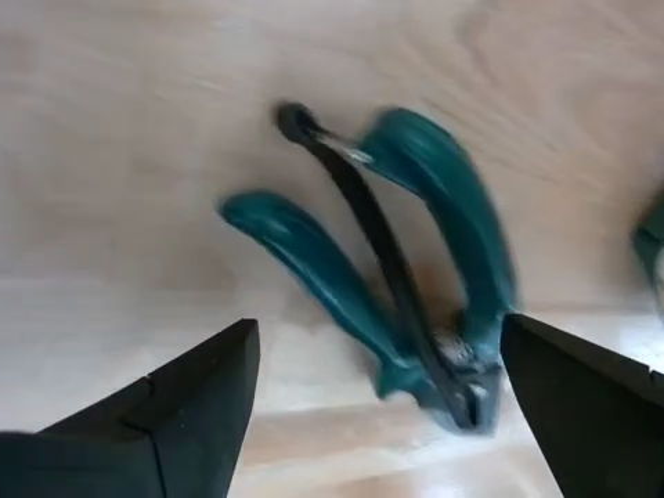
Checking: how far is point (269, 112) from my camera right now?
A) 9.3 centimetres B) 3.2 centimetres C) 4.6 centimetres D) 6.5 centimetres
A
Point (536, 399) to point (296, 26), how far?
A) 17.9 centimetres B) 2.1 centimetres C) 8.8 centimetres D) 4.3 centimetres
C
Point (536, 399) — depth?
A) 2.0 centimetres B) 9.0 centimetres C) 4.3 centimetres
B
